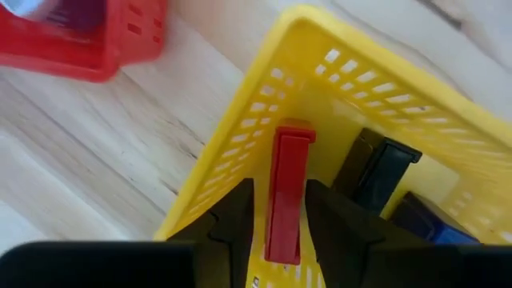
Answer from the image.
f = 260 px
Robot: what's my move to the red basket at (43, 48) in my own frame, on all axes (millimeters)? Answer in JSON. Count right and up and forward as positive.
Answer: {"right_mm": -98, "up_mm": 56, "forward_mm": 17}
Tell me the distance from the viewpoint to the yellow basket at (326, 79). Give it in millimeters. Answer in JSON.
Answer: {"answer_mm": 122}
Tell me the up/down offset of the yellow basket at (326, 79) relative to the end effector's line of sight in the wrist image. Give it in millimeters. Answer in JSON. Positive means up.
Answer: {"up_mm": 42}
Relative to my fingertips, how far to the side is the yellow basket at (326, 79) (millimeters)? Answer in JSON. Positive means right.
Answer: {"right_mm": 22}
